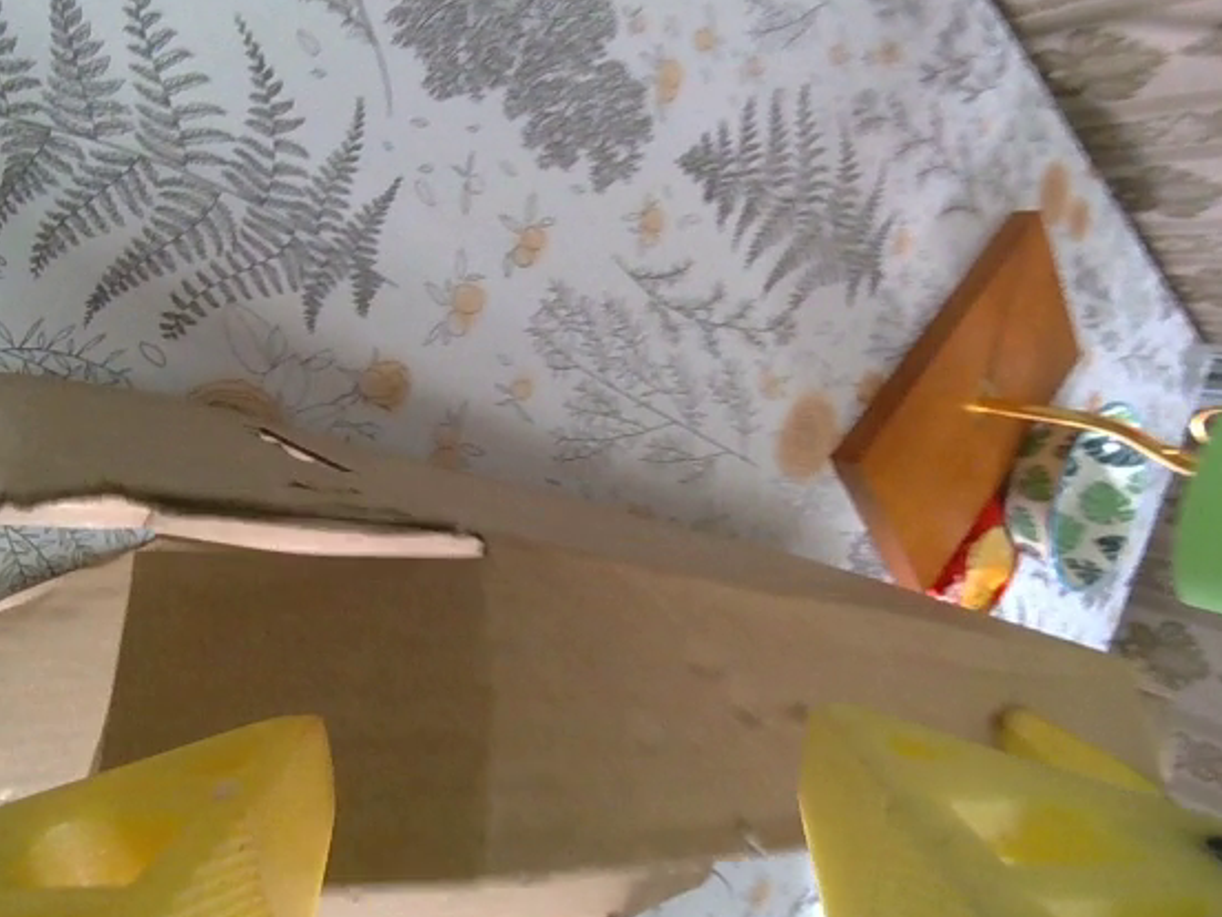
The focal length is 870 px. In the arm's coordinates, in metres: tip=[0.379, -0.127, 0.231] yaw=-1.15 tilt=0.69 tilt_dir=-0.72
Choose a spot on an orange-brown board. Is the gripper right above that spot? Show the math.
Orange-brown board: at (922, 464)
Going straight down, the gripper lands at: (425, 654)
Gap right in the image ≈ 0.395 m
Gap up in the image ≈ -0.057 m (as if seen from straight overhead; perspective puts the point's pixel above the landing spot)
Image right, in the arm's axes = (cos(yaw), sin(yaw)) = (cos(-1.15), sin(-1.15)) = (0.408, -0.913)
Image up, in the arm's axes = (-sin(yaw), cos(yaw)) = (0.913, 0.408)
Move = gap right × image right + gap up × image up = 0.395 × (0.408, -0.913) + (-0.057) × (0.913, 0.408) = (0.109, -0.384) m
Goal = tip + move = (0.379, -0.127) + (0.109, -0.384) = (0.488, -0.511) m
Length of the move = √(0.109² + (-0.384)²) = 0.399 m
Lined up (within 0.02 m)? 0.399 ≥ 0.02, so no
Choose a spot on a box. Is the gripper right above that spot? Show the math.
Box: at (567, 692)
Going straight down, the gripper lands at: (425, 654)
Gap right in the image ≈ 0.021 m
Gap up in the image ≈ -0.012 m
Image right, in the arm's axes = (cos(yaw), sin(yaw)) = (cos(-1.15), sin(-1.15)) = (0.408, -0.913)
Image up, in the arm's axes = (-sin(yaw), cos(yaw)) = (0.913, 0.408)
Move = gap right × image right + gap up × image up = 0.021 × (0.408, -0.913) + (-0.012) × (0.913, 0.408) = (-0.002, -0.024) m
Goal = tip + move = (0.379, -0.127) + (-0.002, -0.024) = (0.377, -0.151) m
Length of the move = √((-0.002)² + (-0.024)²) = 0.024 m
Lined up (within 0.02 m)? 0.024 ≥ 0.02, so no
